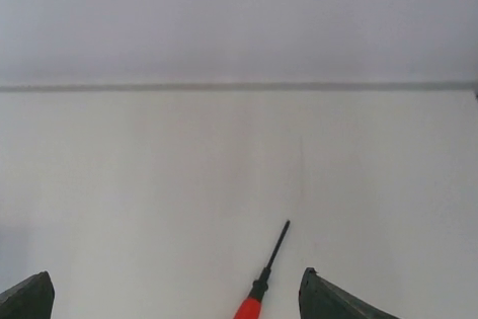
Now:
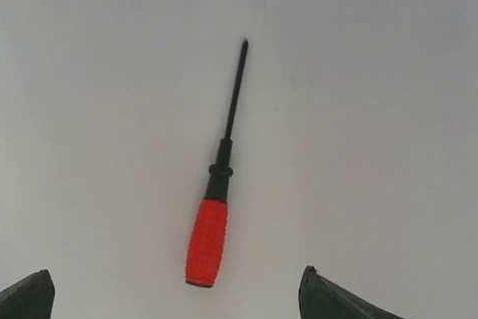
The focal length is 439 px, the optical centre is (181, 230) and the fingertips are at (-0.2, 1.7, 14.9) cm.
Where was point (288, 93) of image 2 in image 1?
[311, 252]
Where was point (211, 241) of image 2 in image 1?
out of view
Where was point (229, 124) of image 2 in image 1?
[271, 260]
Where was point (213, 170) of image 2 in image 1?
[255, 283]
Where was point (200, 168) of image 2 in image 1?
[246, 283]
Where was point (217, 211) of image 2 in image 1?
[254, 305]
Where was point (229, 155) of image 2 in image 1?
[268, 277]
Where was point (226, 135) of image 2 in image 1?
[268, 265]
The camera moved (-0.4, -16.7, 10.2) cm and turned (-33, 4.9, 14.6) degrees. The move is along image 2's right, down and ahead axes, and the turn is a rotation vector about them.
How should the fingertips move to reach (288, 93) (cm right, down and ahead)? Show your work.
Same point in image 1: (311, 252)
Lens distortion: small
Without the rotation = (311, 252) rotated by (33, -4.9, -14.6) degrees = (255, -56)
Parallax in y = -56 - 93 = -149 px
Pixels from centre = -56 - 230 = -286 px
Depth = (focal length × move down - pixels from centre × move ahead) / parallax = (439 × (-16.7) - (-286) × 10.2) / (-149) = (-7331.3 - (-2917.2)) / (-149) = -4414.1 / (-149) = 29.6 cm
Right of the camera = (x - centre x) × depth / focal length = (288 - 181) × 29.6 / 439 = 7.2 cm
Down from the camera = (y - centre y) × depth / focal length = (93 - 230) × 29.6 / 439 = -9.2 cm
From the fingertips = (right, down, depth) - fingertips = (7.2, -9.2, 29.6) - (-0.2, 1.7, 14.9) = (7.4, -10.9, 14.7) cm
Is that point where the fingertips would close? no
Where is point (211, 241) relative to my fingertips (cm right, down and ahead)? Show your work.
Same point in image 1: out of view, so can't triangulate
Depth by eye ≈ 28.1 cm
Right of the camera = (x - centre x) × depth / focal length = (211 - 181) × 28.1 / 439 = 1.9 cm
Down from the camera = (y - centre y) × depth / focal length = (241 - 230) × 28.1 / 439 = 0.7 cm
From the fingertips = (right, down, depth) - fingertips = (1.9, 0.7, 28.1) - (-0.2, 1.7, 14.9) = (2.1, -1.0, 13.2) cm
Is that point where the fingertips would close? no
